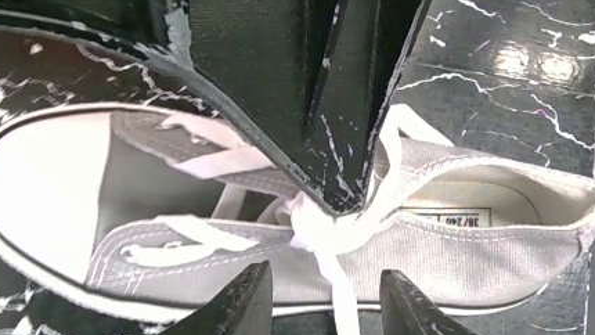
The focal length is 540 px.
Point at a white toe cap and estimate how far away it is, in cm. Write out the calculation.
Pixel: (38, 183)
Opposite edges: (27, 256), (50, 114)
Size in pixels = √((50 - 27)² + (256 - 114)²) = 144 px
Actual size ≈ 5.8 cm
Depth = focal length · actual size / size in pixels = 540 · 5.8 / 144 = 21.8 cm
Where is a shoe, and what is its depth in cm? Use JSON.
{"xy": [130, 208], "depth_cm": 21.2}
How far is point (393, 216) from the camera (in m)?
0.222
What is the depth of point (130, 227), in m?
0.205
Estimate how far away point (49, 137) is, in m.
0.214
